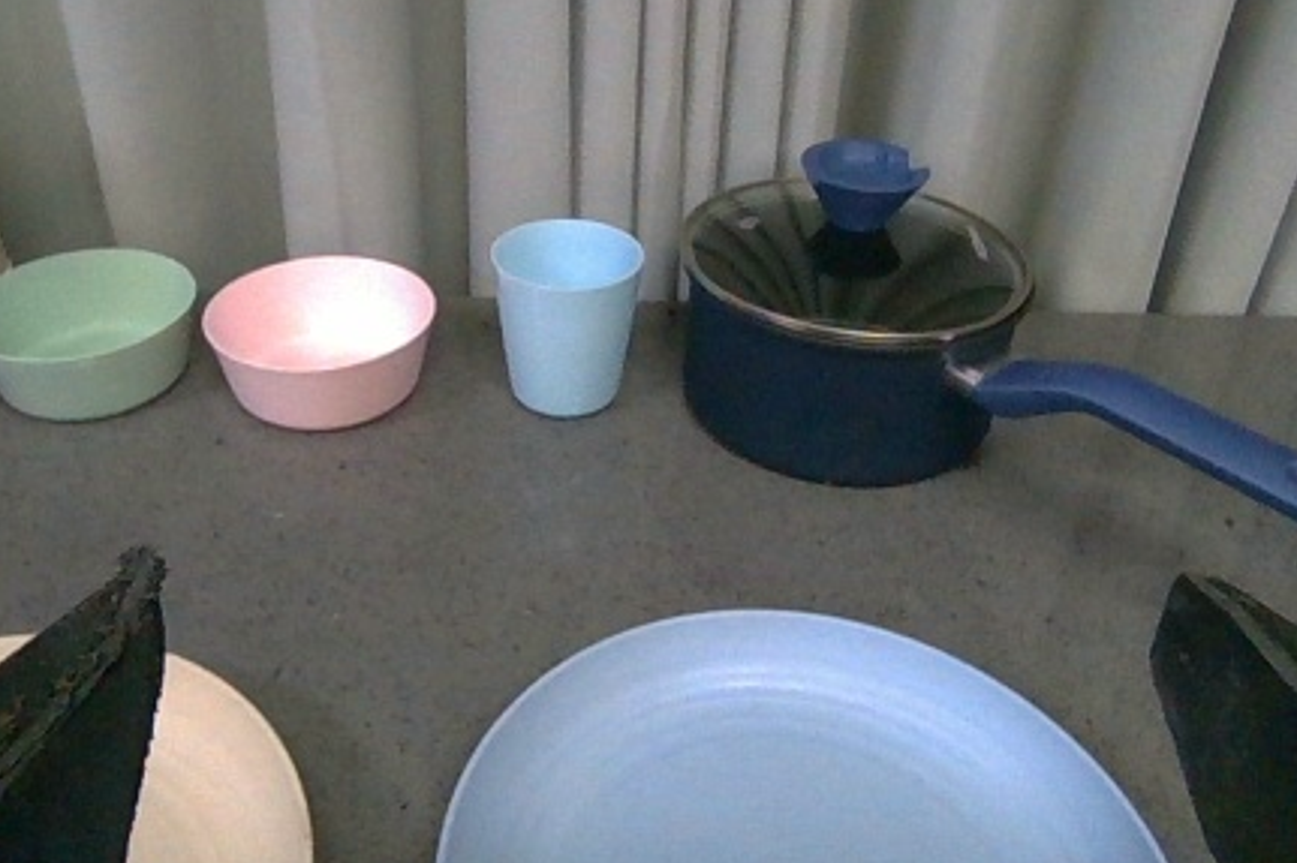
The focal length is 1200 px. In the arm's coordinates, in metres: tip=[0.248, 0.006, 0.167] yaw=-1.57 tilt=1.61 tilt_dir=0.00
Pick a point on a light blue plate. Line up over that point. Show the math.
Light blue plate: at (753, 828)
Where the gripper would land: below the picture
Gap right in the picture ≈ 0.052 m
Gap up in the picture ≈ 0.198 m
Picture right, in the arm's axes = (cos(yaw), sin(yaw)) = (cos(-1.57), sin(-1.57)) = (0.001, -1.000)
Picture up, in the arm's axes = (-sin(yaw), cos(yaw)) = (1.000, 0.001)
Move = gap right · picture right + gap up · picture up = 0.052 · (0.001, -1.000) + 0.198 · (1.000, 0.001) = (0.198, -0.052) m
Target = tip + move = (0.248, 0.006) + (0.198, -0.052) = (0.446, -0.046) m
Distance to move = √(0.198² + (-0.052)²) = 0.205 m
Already lined up (within 0.02 m)? 0.205 ≥ 0.02, so no
